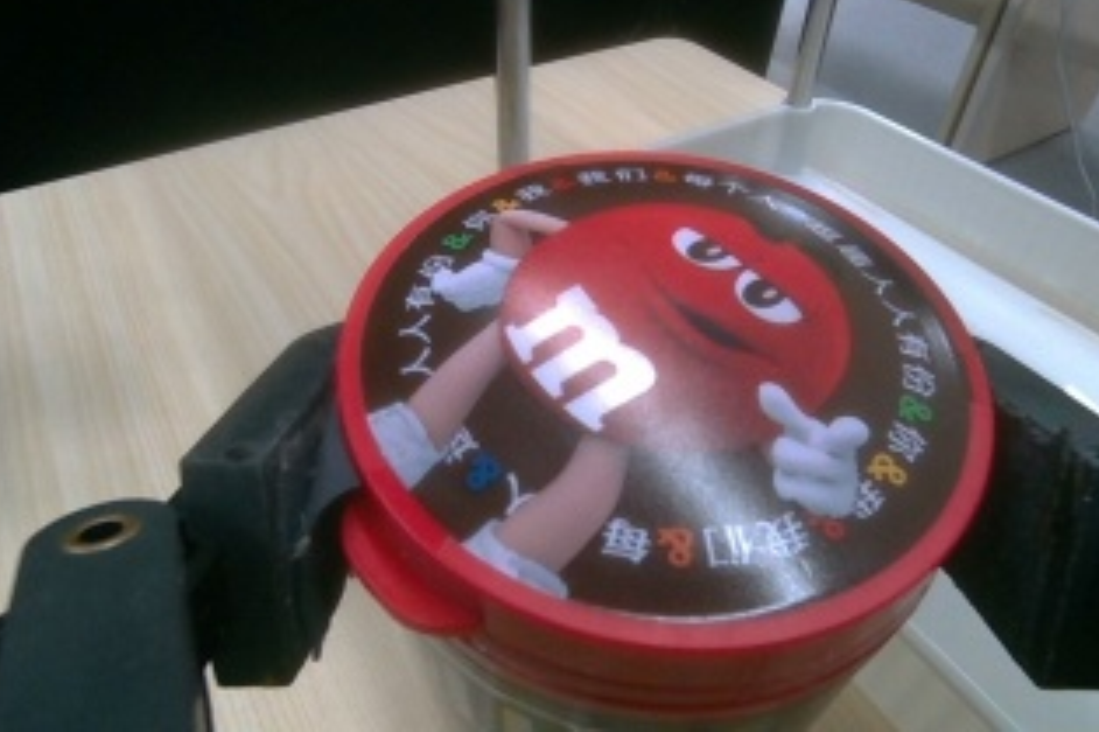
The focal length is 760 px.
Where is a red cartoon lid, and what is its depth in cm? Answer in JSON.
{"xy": [666, 390], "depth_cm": 7.7}
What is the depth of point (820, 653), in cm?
6.4
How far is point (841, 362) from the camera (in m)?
0.081
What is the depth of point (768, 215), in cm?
9.6
